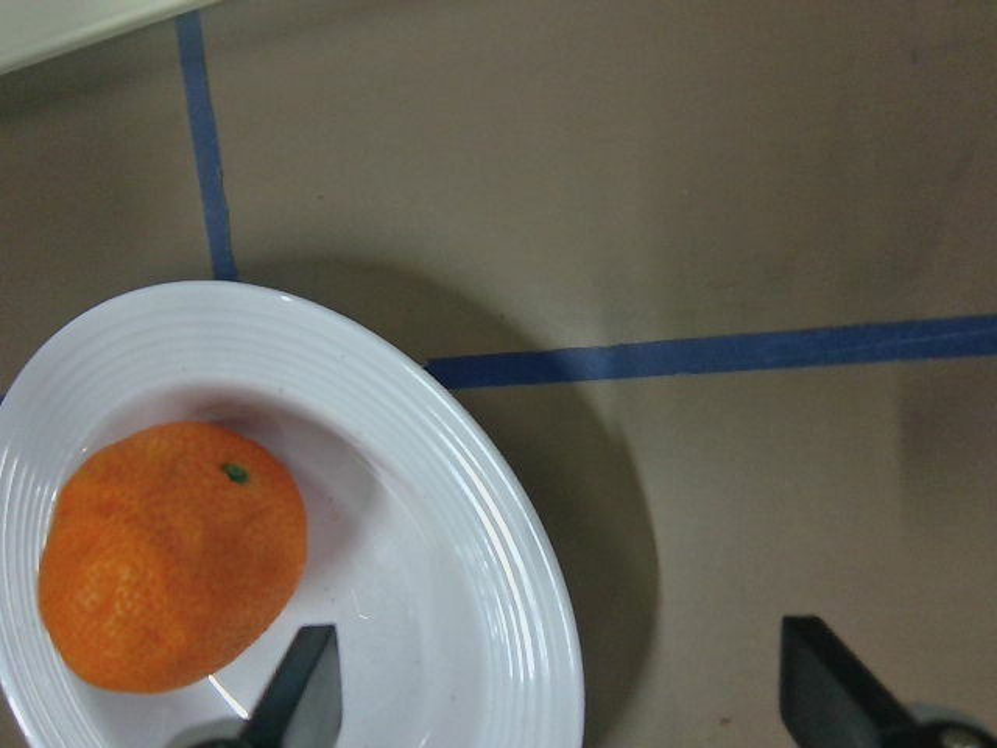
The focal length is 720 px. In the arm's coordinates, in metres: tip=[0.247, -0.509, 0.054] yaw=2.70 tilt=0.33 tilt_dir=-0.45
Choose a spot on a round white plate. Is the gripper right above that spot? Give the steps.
Round white plate: pixel (433, 575)
Going straight down, the gripper lands at: (605, 549)
Offset right in the picture ≈ -0.051 m
Offset up in the picture ≈ -0.010 m
Picture right, in the arm's axes = (cos(yaw), sin(yaw)) = (cos(2.70), sin(2.70)) = (-0.904, 0.427)
Picture up, in the arm's axes = (-sin(yaw), cos(yaw)) = (-0.427, -0.904)
Move = offset right * picture right + offset up * picture up = -0.051 * (-0.904, 0.427) + (-0.010) * (-0.427, -0.904) = (0.050, -0.013) m
Goal = tip + move = (0.247, -0.509) + (0.050, -0.013) = (0.297, -0.522) m
Distance to move = sqrt(0.050^2 + (-0.013)^2) = 0.052 m
Lined up (within 0.02 m)? 0.052 >= 0.02, so no
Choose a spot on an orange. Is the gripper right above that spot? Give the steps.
Orange: pixel (178, 541)
Going straight down, the gripper lands at: (605, 549)
Offset right in the picture ≈ -0.095 m
Offset up in the picture ≈ 0.015 m
Picture right, in the arm's axes = (cos(yaw), sin(yaw)) = (cos(2.70), sin(2.70)) = (-0.904, 0.427)
Picture up, in the arm's axes = (-sin(yaw), cos(yaw)) = (-0.427, -0.904)
Move = offset right * picture right + offset up * picture up = -0.095 * (-0.904, 0.427) + 0.015 * (-0.427, -0.904) = (0.079, -0.054) m
Goal = tip + move = (0.247, -0.509) + (0.079, -0.054) = (0.326, -0.563) m
Distance to move = sqrt(0.079^2 + (-0.054)^2) = 0.096 m
Lined up (within 0.02 m)? 0.096 >= 0.02, so no
